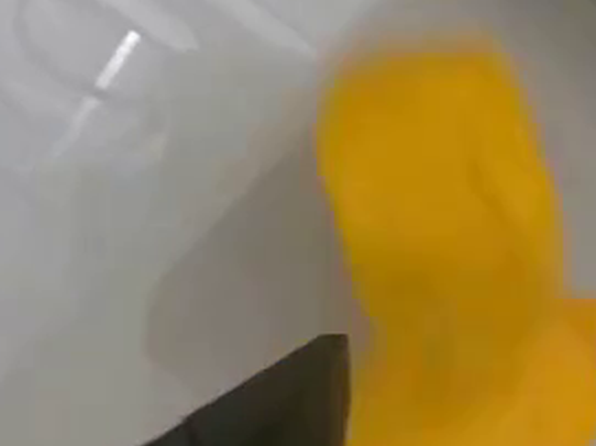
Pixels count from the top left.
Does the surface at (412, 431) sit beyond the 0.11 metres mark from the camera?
Yes.
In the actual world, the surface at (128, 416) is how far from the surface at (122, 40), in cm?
Roughly 9 centimetres.
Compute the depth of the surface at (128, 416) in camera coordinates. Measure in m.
Roughly 0.19 metres.
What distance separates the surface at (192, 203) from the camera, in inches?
Roughly 7 inches.
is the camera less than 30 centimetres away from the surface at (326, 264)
Yes.
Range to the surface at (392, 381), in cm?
Roughly 14 centimetres.
